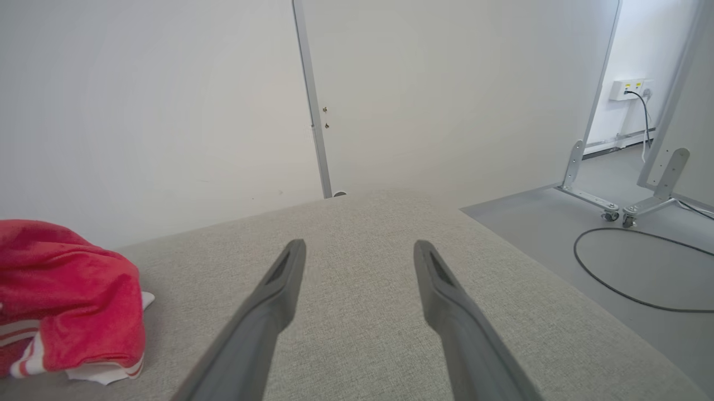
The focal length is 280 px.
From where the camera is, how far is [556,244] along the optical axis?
0.880 m

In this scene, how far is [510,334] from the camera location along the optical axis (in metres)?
0.223

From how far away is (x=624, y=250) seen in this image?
80.7cm

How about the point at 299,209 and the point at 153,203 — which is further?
the point at 153,203

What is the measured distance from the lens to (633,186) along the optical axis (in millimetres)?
1074

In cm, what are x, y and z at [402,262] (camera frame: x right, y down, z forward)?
(5.1, 6.9, 30.8)

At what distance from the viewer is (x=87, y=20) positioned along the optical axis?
0.411 m

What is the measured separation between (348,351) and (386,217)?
0.697 ft

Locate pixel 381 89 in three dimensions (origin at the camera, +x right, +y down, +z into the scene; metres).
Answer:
(0.062, -0.271, 0.678)

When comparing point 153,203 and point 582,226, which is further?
point 582,226

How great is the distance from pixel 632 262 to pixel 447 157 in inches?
23.82

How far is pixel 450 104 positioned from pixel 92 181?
82.7 centimetres

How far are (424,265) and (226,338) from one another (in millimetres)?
61

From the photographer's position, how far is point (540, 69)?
0.800 meters

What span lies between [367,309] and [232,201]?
46.7cm

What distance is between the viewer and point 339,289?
0.903ft

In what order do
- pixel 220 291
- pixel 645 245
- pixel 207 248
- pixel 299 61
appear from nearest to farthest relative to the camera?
pixel 220 291 < pixel 207 248 < pixel 299 61 < pixel 645 245

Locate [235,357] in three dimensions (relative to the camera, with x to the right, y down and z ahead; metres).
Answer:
(-0.028, 0.037, 0.064)

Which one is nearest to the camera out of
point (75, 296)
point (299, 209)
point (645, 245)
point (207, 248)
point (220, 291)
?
point (75, 296)

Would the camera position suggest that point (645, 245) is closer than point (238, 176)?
No

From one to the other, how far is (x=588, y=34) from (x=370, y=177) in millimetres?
798

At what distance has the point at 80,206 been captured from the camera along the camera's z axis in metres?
0.512

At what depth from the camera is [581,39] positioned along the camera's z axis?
0.804m
